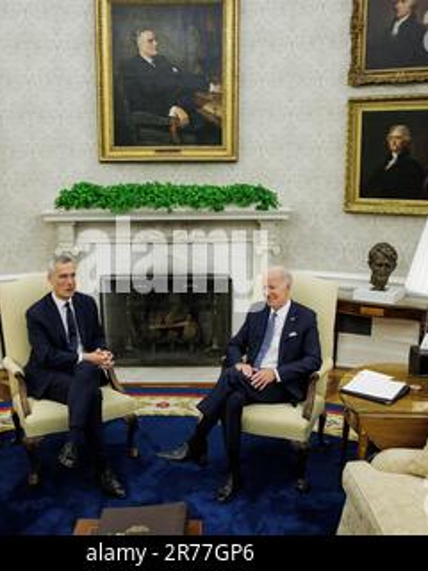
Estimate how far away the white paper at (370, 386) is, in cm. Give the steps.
Edges: (349, 379), (404, 393)
True span: about 33.7 cm
Span in the image = sqrt((404 - 349)^2 + (393 - 379)^2) = 57 px
Focal length: about 610 px
Depth = focal length * true span / span in the image = 610 * 33.7 / 57 = 360.6 cm
